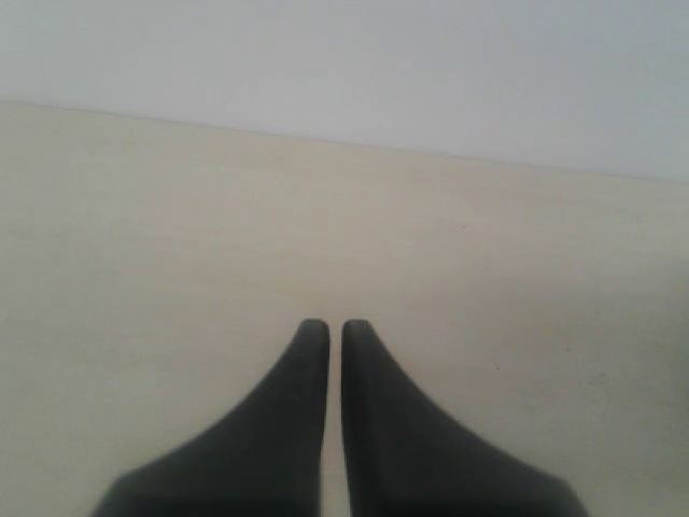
1. From the camera's point of view, which is nearer: the spot at (101, 320) or the spot at (454, 277)?
spot at (101, 320)
2. Tell which is farther away: the spot at (93, 192) or the spot at (615, 362).
spot at (93, 192)
3. What's the spatial distance between the spot at (163, 293) and the spot at (334, 120) in cm? Leave out the unit.
36.6
4. Which is the more faraway one, the spot at (163, 293) or the spot at (334, 120)?
spot at (334, 120)
5. How far would I have to move to get from the spot at (443, 261) to the spot at (454, 277) in a straight line in cm? Leave out the unit.
2.4
6. Can you tell if the spot at (443, 261) is more than 20 cm away from the camera? Yes or no?
yes
